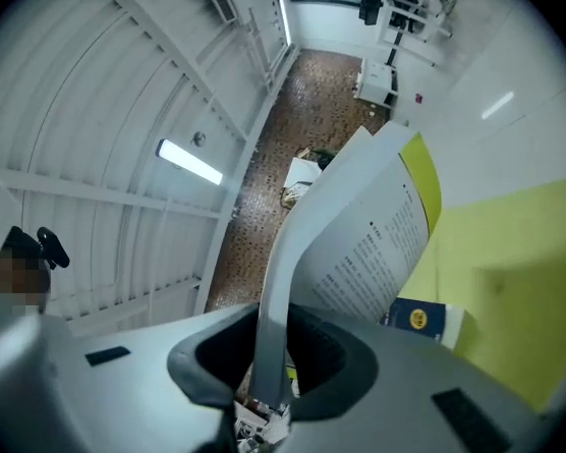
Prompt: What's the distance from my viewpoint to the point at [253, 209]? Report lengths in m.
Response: 2.927 metres

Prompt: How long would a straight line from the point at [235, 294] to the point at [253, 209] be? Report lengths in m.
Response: 1.775 metres

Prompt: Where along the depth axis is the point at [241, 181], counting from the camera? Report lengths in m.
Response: 3.001 metres

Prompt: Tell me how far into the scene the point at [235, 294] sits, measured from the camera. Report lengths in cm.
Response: 288.9 centimetres

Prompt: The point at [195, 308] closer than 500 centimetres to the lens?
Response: yes

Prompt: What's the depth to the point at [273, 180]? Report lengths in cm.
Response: 289.3 centimetres

